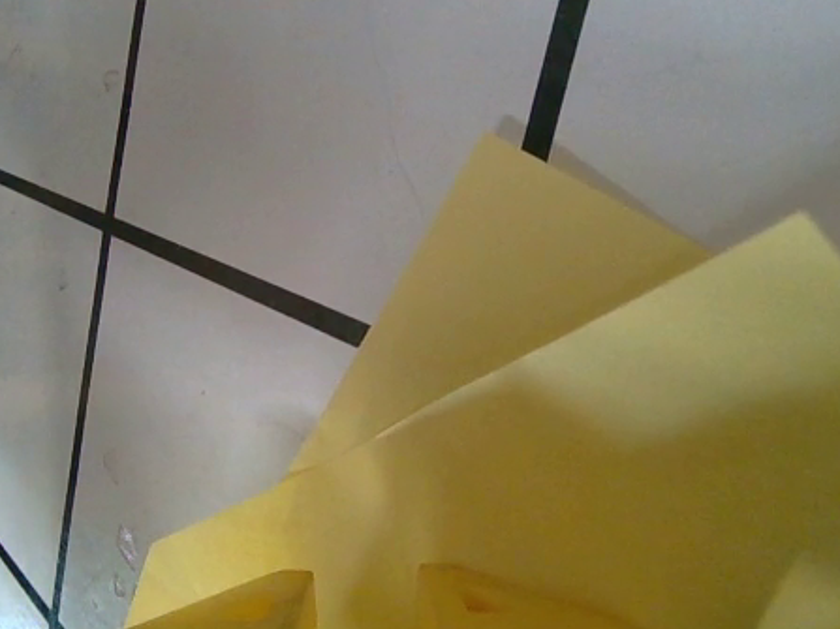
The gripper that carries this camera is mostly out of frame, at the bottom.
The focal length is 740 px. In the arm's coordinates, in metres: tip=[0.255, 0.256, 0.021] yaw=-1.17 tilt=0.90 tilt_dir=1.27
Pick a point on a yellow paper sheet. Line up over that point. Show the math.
Yellow paper sheet: pixel (745, 419)
Going straight down, the gripper lands at: (397, 596)
Gap right in the image ≈ 0.043 m
Gap up in the image ≈ 0.024 m
Image right, in the arm's axes = (cos(yaw), sin(yaw)) = (cos(-1.17), sin(-1.17)) = (0.390, -0.921)
Image up, in the arm's axes = (-sin(yaw), cos(yaw)) = (0.921, 0.390)
Move = gap right · image right + gap up · image up = 0.043 · (0.390, -0.921) + 0.024 · (0.921, 0.390) = (0.039, -0.030) m
Goal = tip + move = (0.255, 0.256) + (0.039, -0.030) = (0.294, 0.226) m
Distance to move = √(0.039² + (-0.030)²) = 0.049 m
Already lined up (within 0.02 m)? 0.049 ≥ 0.02, so no
